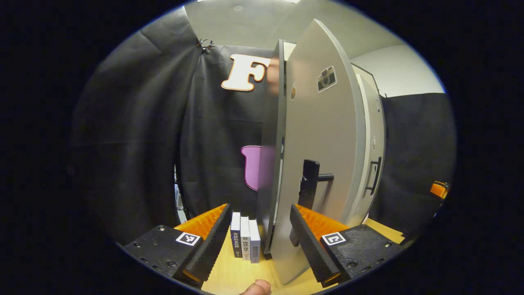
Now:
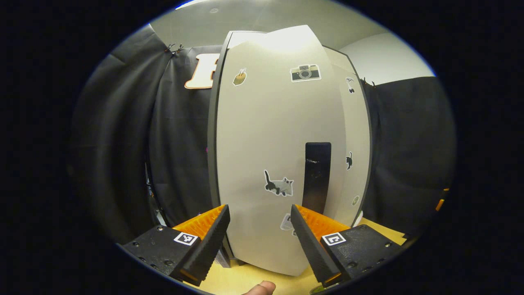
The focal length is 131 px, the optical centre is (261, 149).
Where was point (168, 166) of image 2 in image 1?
[198, 165]
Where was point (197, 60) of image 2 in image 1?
[232, 60]
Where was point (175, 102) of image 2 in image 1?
[208, 100]
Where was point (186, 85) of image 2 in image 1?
[223, 85]
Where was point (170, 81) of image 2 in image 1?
[202, 78]
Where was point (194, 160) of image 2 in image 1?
[227, 160]
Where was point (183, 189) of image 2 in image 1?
[212, 188]
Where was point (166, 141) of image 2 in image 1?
[198, 140]
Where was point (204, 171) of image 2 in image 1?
[236, 170]
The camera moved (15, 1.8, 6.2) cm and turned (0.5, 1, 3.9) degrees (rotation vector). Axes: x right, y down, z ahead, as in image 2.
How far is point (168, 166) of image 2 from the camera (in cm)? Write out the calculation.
Match in image 1: (198, 165)
Lens distortion: too large to triangulate
Depth ≈ 53.2 cm
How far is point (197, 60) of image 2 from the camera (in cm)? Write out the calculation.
Match in image 1: (232, 60)
Lens distortion: too large to triangulate
Depth ≈ 52.0 cm
